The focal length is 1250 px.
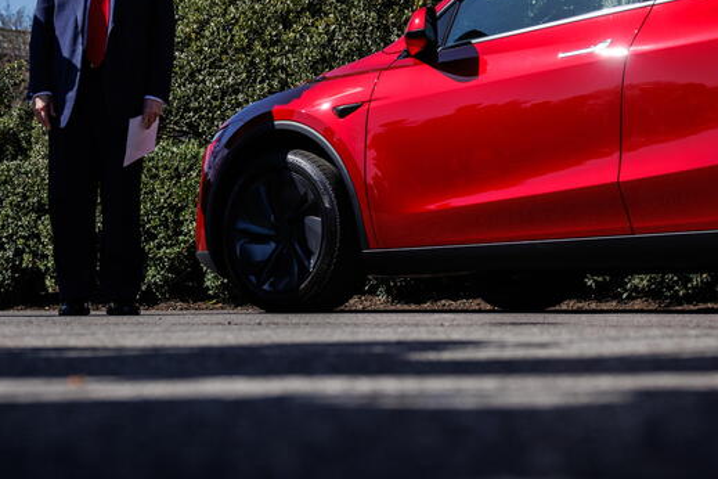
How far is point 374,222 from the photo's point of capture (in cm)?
566

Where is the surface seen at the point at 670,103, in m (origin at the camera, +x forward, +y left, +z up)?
(4.70, -1.16, 0.51)

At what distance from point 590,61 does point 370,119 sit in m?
1.14

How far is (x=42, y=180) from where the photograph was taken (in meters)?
9.39

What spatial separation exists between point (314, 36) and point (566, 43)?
13.1 ft

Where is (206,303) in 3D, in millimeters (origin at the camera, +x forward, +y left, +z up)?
(8691, 1065, -451)

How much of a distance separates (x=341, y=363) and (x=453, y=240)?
2.48m

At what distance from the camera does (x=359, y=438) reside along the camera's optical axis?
1.90m

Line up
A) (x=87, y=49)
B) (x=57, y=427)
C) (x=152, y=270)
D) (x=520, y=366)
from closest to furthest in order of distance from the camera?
(x=57, y=427), (x=520, y=366), (x=87, y=49), (x=152, y=270)

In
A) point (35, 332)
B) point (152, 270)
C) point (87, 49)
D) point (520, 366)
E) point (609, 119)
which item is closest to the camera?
point (520, 366)

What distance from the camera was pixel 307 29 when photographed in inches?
353

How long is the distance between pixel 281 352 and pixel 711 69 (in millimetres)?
2228

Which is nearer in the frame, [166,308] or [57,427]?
[57,427]

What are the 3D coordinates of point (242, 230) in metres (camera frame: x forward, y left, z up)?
(6.10, 0.57, 0.04)

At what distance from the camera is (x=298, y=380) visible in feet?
8.59

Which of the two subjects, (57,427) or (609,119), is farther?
(609,119)

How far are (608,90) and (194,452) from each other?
3.43 meters

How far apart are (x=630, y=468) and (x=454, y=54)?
13.0 ft

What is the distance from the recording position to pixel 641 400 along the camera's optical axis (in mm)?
2248

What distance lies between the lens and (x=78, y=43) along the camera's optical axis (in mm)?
6089

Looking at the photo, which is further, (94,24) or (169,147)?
(169,147)

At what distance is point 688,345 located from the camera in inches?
128

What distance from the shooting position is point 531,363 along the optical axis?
2.89m
